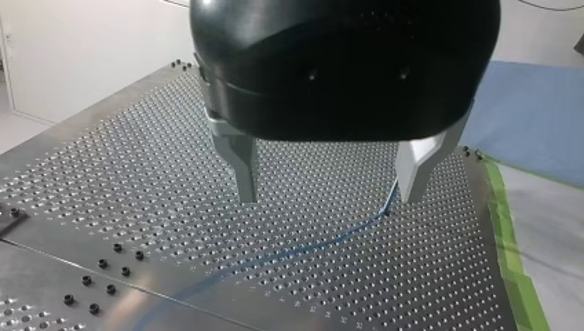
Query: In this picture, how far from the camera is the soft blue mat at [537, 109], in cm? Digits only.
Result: 125.9
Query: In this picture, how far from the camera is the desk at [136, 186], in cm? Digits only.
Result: 64.2
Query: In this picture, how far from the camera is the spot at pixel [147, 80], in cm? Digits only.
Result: 97.0
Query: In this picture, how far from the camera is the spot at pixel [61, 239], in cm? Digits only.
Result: 52.3
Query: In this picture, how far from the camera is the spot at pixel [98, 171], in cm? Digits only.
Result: 65.1
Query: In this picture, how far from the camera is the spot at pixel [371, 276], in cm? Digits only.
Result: 59.2
